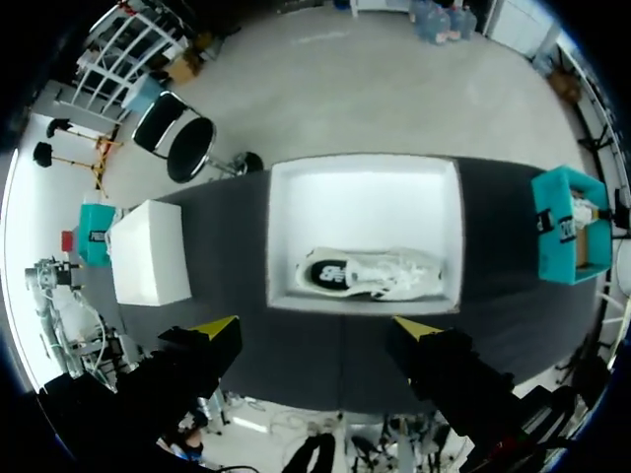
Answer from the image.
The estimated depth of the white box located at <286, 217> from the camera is 18.7 inches.
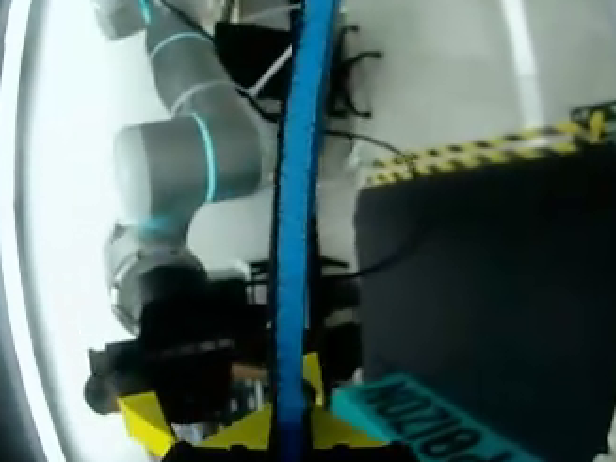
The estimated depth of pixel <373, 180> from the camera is 94.0 inches.
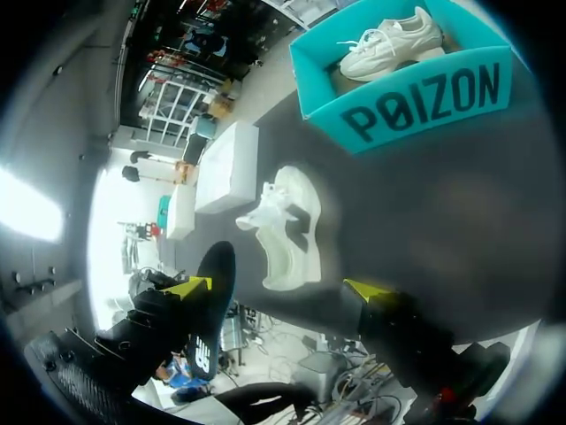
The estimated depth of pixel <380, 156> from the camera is 12.3 inches.
